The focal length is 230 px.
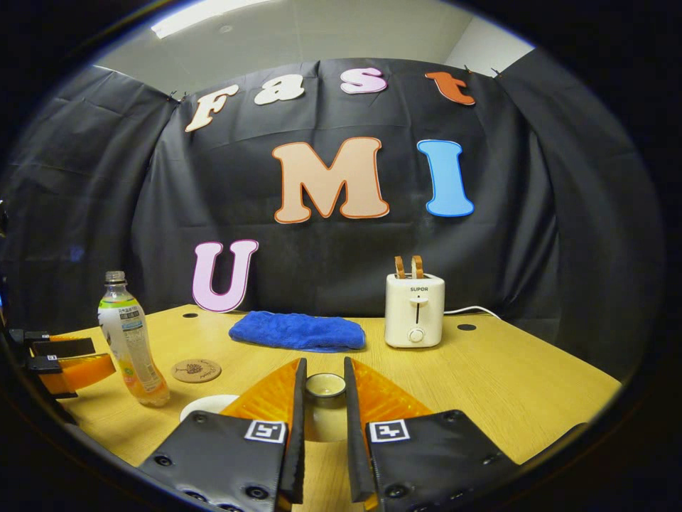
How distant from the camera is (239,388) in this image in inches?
10.83

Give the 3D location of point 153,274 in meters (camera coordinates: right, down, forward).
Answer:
(-0.879, 0.091, 0.795)

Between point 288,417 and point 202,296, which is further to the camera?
point 202,296

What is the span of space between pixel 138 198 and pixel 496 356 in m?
1.49

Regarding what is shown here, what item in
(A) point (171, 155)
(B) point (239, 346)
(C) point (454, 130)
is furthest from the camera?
(A) point (171, 155)

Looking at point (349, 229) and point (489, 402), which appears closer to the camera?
point (489, 402)

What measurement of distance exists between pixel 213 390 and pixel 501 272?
2.686ft

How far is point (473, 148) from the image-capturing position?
2.063 feet

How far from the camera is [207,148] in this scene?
77.3 cm

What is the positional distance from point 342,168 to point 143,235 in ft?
3.19

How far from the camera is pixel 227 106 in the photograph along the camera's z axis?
2.572ft

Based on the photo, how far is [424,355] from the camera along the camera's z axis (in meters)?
0.40

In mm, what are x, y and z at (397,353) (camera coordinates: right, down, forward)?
(121, 229, 424)

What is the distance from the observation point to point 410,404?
78 millimetres

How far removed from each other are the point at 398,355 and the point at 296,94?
3.729 feet

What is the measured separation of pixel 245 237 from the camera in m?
0.76

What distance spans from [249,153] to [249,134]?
0.12m

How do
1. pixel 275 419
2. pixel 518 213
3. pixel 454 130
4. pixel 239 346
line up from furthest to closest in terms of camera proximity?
pixel 454 130 > pixel 518 213 > pixel 239 346 > pixel 275 419

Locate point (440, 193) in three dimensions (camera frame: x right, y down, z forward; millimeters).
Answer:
(320, -225, 653)

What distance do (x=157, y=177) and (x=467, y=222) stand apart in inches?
53.16

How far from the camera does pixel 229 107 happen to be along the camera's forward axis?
0.78 metres

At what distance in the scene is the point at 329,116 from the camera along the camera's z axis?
2.386ft
